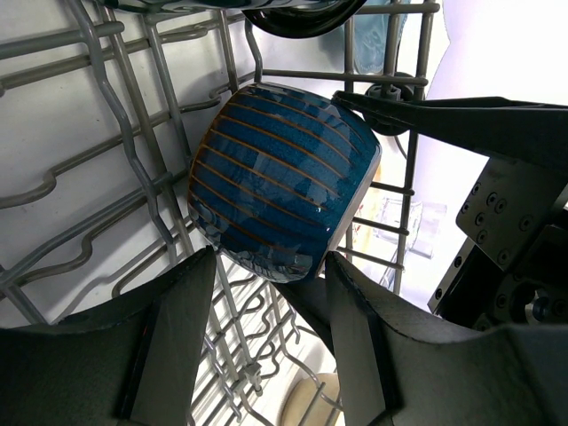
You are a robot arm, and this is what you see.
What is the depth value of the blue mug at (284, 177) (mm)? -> 126 millimetres
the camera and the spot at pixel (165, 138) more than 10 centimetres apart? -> Yes
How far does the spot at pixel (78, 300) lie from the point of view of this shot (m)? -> 0.137 metres
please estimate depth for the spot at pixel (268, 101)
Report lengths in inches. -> 5.4 inches
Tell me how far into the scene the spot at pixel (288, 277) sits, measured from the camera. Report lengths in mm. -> 143 millimetres
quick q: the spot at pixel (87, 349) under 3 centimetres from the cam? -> No
